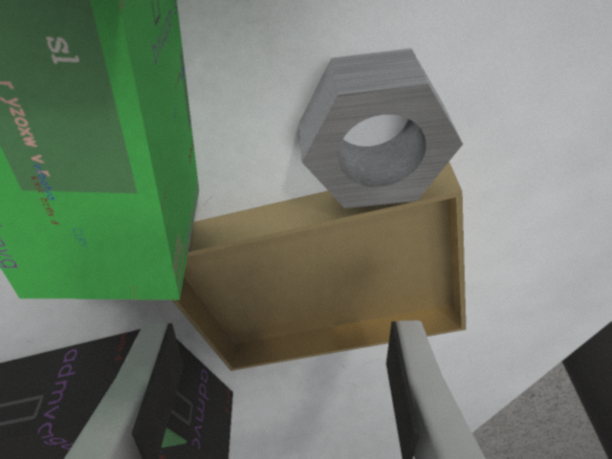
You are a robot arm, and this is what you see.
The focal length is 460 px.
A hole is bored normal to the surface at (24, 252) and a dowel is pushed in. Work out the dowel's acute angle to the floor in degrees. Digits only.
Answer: 90
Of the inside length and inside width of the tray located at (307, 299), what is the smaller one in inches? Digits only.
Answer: 3.2
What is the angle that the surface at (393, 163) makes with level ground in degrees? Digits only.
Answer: 90
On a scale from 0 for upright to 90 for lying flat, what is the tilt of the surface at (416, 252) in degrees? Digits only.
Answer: 90
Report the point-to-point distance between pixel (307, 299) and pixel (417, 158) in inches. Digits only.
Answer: 3.7
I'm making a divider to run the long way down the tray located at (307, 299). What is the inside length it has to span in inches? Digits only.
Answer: 4.3
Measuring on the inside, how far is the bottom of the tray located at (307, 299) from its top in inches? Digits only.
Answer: 0.5
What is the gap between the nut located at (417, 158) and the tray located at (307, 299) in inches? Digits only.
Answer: 0.2
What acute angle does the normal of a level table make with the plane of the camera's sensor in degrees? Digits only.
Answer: 44
